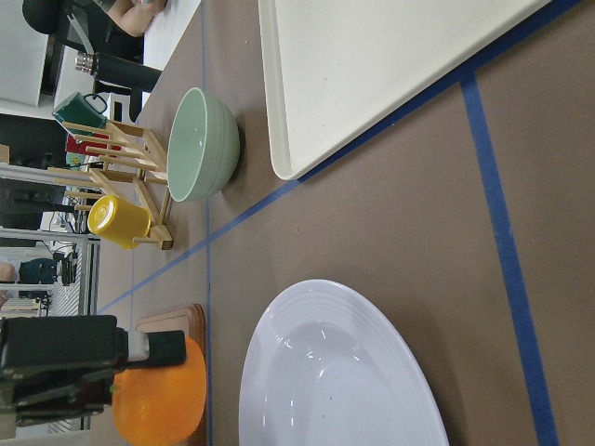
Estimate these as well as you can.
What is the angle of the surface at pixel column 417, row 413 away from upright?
77 deg
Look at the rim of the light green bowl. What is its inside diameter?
5 inches
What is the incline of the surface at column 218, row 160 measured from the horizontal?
71 deg
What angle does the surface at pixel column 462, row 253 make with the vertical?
90 deg
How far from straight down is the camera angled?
57 deg
